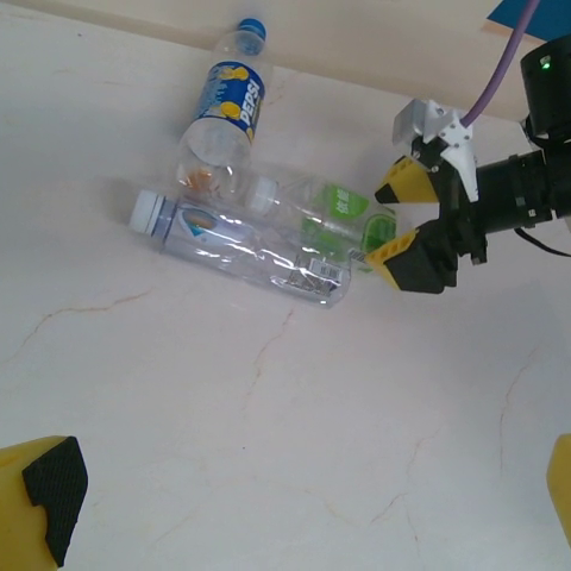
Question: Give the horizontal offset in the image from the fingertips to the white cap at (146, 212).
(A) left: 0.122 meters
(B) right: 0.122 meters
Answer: (A) left: 0.122 meters

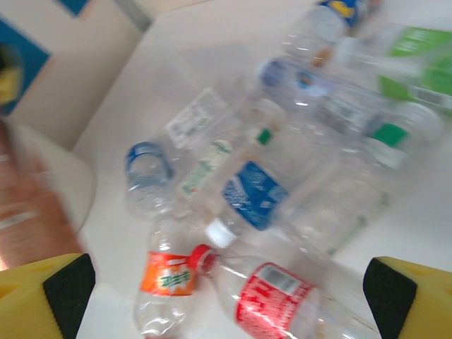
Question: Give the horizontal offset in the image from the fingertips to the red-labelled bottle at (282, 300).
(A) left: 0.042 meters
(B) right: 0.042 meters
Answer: (B) right: 0.042 meters

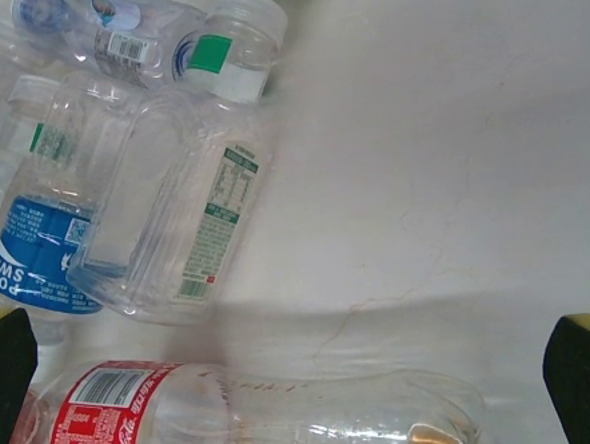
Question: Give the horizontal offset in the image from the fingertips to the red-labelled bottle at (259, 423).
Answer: Left: 0.012 meters.

